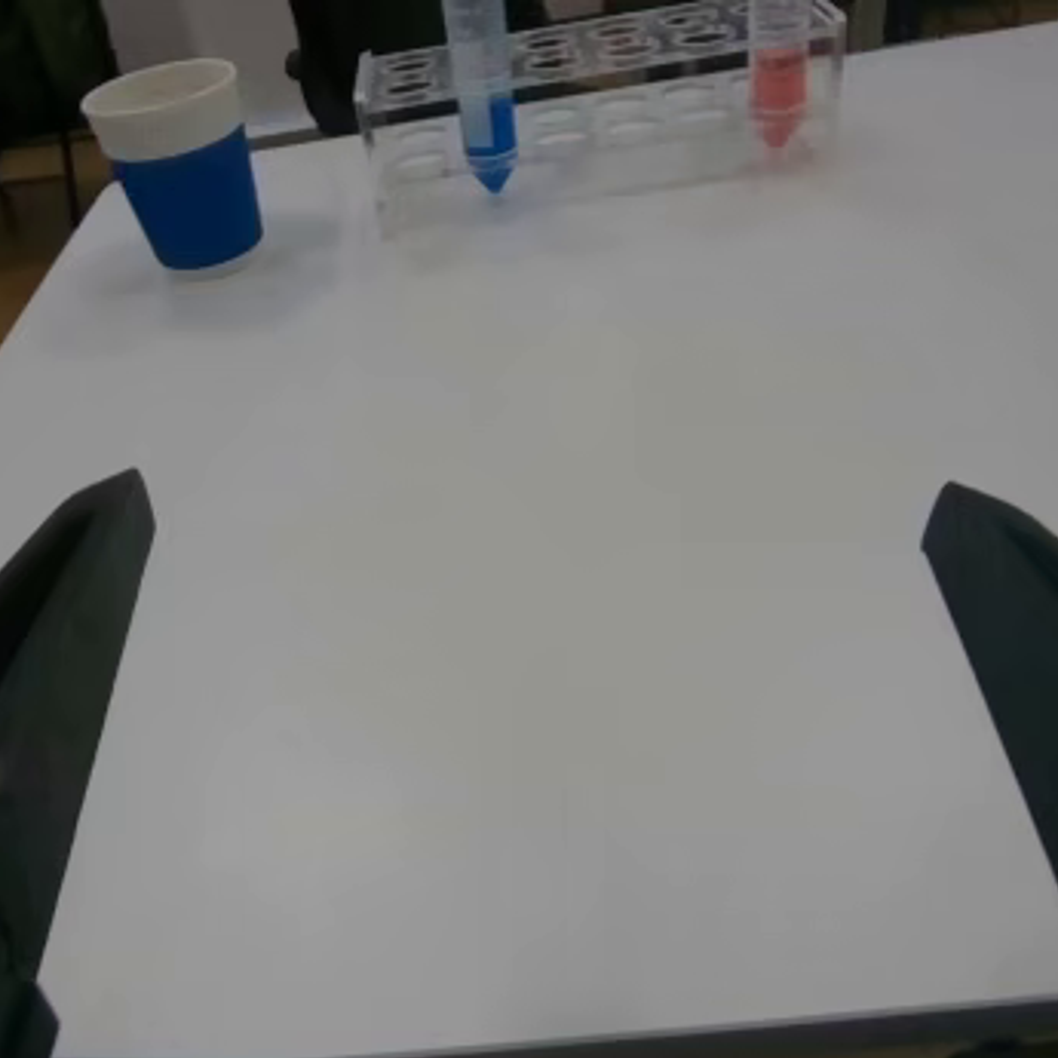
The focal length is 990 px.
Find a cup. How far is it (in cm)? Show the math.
Location: (167, 118)
Opposite edges: (155, 68), (192, 274)
Size in pixels = sqrt((192 - 155)^2 + (274 - 68)^2) = 209 px
True size: about 10.5 cm
Depth = focal length * true size / size in pixels = 990 * 10.5 / 209 = 49.7 cm
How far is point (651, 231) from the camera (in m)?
0.483
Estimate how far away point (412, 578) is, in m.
0.328
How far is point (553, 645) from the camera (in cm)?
29.9
